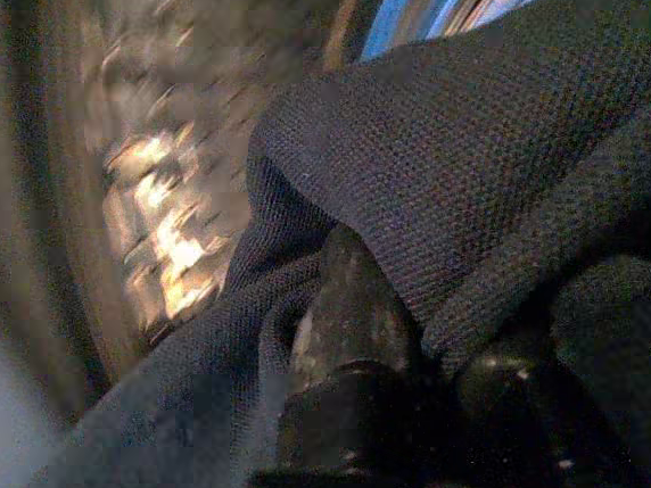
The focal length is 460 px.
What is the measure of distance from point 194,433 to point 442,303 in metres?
0.063

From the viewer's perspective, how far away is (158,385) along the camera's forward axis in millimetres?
90

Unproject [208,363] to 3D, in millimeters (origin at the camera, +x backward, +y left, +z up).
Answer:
(-89, 23, -23)

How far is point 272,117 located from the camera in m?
0.083

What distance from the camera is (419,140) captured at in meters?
0.058

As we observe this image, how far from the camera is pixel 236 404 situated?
0.305 feet

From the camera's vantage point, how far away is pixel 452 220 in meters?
0.054

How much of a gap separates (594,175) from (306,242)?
58 millimetres

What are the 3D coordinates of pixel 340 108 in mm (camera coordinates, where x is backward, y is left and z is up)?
(-67, -2, 20)

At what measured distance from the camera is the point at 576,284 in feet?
0.187

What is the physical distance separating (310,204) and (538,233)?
0.149 ft

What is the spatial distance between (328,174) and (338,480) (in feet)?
0.135

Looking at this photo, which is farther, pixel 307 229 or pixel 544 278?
pixel 307 229

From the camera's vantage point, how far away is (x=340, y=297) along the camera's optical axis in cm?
6.1

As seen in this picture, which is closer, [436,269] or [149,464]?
[436,269]

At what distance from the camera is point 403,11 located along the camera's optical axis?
1.468 feet

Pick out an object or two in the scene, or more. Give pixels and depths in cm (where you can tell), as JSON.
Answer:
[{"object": "drum", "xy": [158, 225]}, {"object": "dark garment", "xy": [464, 167], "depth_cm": 5.4}]
